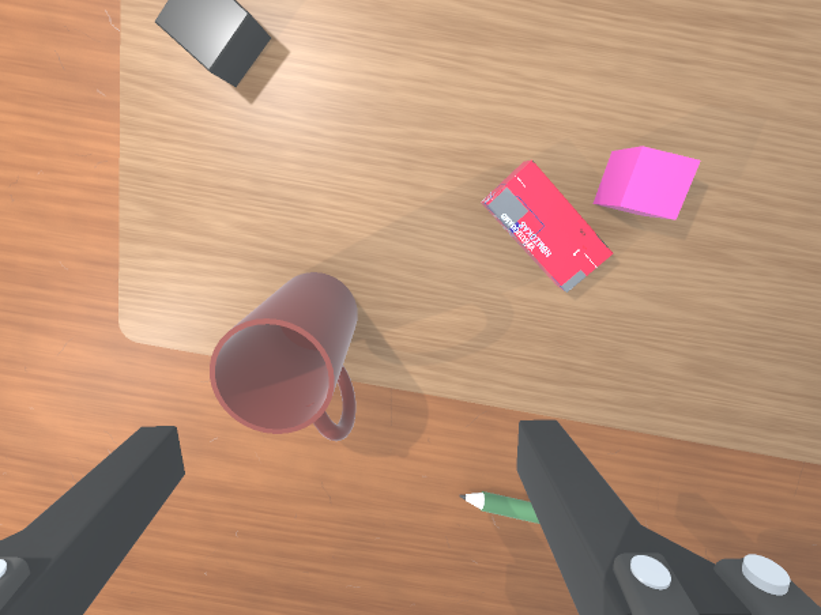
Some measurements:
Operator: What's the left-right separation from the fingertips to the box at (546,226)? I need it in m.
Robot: Roughly 0.117 metres right for the box at (546,226).
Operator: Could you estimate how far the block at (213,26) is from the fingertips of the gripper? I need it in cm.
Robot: The gap is 25.9 centimetres.
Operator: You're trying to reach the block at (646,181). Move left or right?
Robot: For the block at (646,181), it's right.
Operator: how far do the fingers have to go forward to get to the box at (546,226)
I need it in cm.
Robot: The box at (546,226) is 20.0 centimetres ahead.
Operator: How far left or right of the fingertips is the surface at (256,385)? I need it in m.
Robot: 0.075 metres left to line up with the surface at (256,385).
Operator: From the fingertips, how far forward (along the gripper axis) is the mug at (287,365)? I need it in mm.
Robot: Around 185 millimetres forward.
